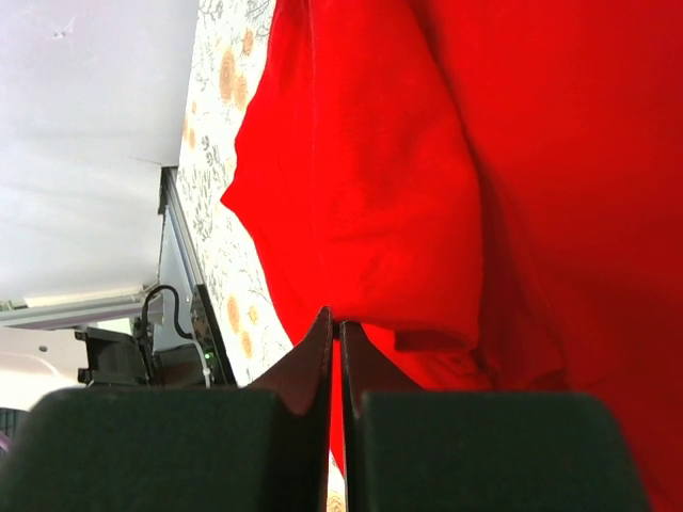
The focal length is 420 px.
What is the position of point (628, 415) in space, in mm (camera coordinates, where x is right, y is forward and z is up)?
(77, 111, -42)

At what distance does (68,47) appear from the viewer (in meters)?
0.445

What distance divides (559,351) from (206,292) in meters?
0.446

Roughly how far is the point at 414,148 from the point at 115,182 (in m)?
0.577

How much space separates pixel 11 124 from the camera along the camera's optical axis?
18.89 inches

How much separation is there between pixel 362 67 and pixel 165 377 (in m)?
0.397

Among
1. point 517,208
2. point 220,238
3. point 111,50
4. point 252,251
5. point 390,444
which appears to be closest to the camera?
point 390,444

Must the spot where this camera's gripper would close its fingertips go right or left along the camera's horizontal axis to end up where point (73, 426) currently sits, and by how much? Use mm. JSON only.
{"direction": "left", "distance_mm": 19}

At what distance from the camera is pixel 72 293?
730mm

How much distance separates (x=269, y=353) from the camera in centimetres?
34.2

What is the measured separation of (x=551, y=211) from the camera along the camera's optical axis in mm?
125

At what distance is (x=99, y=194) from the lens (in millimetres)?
600

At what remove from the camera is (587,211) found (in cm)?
11.6

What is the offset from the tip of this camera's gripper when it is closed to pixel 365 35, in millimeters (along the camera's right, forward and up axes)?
(10, 2, 101)

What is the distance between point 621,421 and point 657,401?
0.038 feet

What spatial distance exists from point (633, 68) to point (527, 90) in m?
0.030

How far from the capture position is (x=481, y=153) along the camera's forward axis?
0.145 m

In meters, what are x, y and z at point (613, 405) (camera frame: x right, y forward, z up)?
(0.075, 0.115, -0.040)

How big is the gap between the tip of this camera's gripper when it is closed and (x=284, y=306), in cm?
11.7

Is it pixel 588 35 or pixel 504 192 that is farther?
pixel 504 192

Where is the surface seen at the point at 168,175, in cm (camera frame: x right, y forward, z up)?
(-26.3, 63.1, 12.9)

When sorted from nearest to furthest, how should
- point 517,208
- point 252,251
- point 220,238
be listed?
point 517,208
point 252,251
point 220,238

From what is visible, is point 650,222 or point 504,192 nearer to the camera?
point 650,222

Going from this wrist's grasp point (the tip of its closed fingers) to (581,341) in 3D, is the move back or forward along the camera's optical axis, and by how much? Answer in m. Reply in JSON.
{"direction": "back", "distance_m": 0.028}

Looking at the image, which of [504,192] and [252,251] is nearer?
[504,192]

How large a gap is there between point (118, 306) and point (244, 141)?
0.587 meters

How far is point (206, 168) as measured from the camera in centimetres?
44.9
